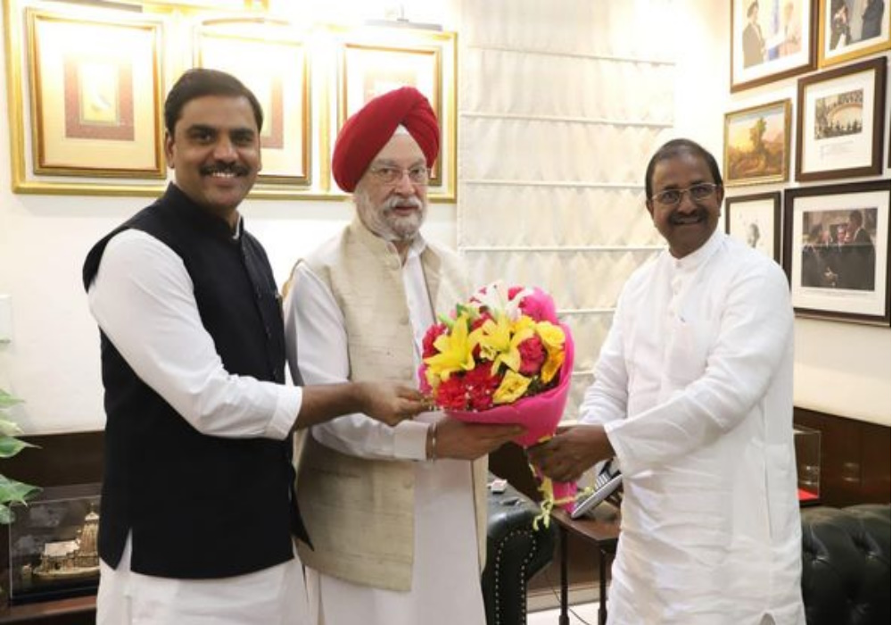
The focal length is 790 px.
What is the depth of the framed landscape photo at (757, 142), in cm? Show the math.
Opposite edges: (756, 105), (756, 184)
Actual span ≈ 34.9 cm
Span in the image = 184 - 105 = 79 px
Depth = focal length * actual span / span in the image = 790 * 34.9 / 79 = 349.0 cm
